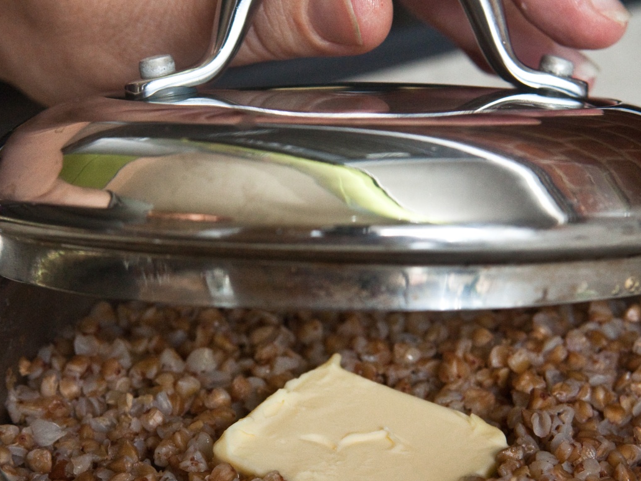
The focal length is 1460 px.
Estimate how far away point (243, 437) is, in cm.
31.2
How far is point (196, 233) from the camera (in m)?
0.25
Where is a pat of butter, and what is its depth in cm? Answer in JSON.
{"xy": [362, 445], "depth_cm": 31.1}
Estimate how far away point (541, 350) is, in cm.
34.6
